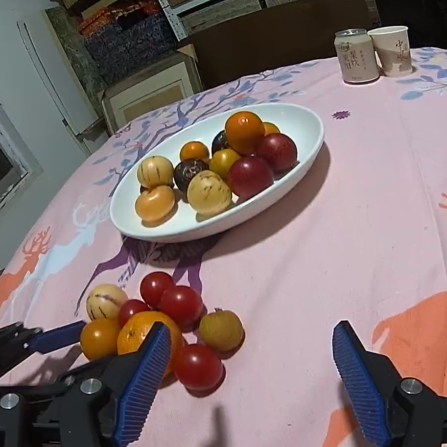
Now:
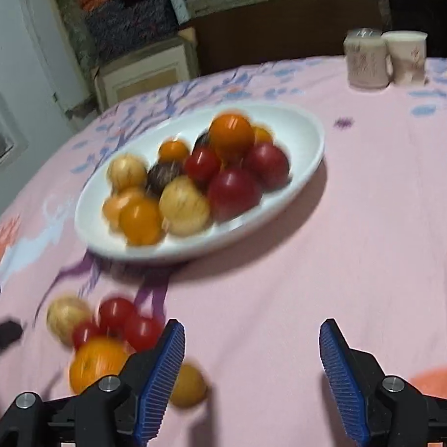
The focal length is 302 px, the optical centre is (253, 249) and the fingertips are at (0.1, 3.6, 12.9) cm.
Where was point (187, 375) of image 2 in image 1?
[225, 321]
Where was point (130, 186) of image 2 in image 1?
[159, 182]
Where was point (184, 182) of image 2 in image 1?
[208, 173]
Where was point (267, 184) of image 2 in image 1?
[279, 167]
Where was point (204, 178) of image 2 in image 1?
[224, 168]
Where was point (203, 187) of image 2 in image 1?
[224, 176]
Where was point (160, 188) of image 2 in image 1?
[187, 180]
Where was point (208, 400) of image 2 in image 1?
[244, 345]
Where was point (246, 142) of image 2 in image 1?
[258, 134]
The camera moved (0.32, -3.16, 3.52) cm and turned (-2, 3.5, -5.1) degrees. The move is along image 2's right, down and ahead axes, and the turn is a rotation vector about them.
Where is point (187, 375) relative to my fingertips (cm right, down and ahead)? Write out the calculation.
Match in image 1: (225, 321)
Lens distortion: too large to triangulate
Depth ≈ 14.9 cm
Right of the camera ≈ -3.5 cm
Down from the camera ≈ 6.7 cm
Offset = (right, down, depth) - fingertips = (-3.5, 6.7, 14.9) - (0.1, 3.6, 12.9) = (-3.6, 3.1, 2.0) cm
Between the fingers? no
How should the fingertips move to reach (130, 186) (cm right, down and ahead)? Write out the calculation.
Match in image 1: (159, 182)
Lens distortion: large, but it mostly cancels out here
Corrected for the turn = (159, 182) rotated by (2, -3.5, 5.1) degrees = (144, 160)
Disparity in y = 160 - 186 = -26 px
Pixels from centre = 160 - 249 = -89 px
Depth = (focal length * move down - pixels from centre * move ahead) / disparity = (302 * (-3.16) - (-89) * 3.52) / (-26) = (-954.32 - (-313.28)) / (-26) = -641.04 / (-26) = 24.7 cm
Right of the camera ≈ -10.8 cm
Down from the camera ≈ -5.6 cm
Offset = (right, down, depth) - fingertips = (-10.8, -5.6, 24.7) - (0.1, 3.6, 12.9) = (-10.9, -9.2, 11.8) cm
Between the fingers? no
